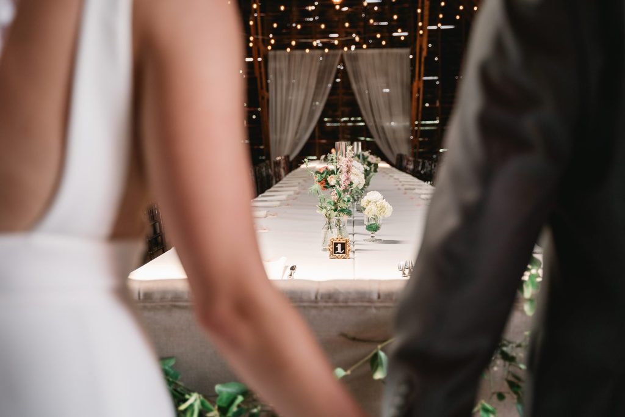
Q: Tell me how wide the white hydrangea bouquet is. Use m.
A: 0.14 m
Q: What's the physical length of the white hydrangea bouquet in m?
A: 0.25 m
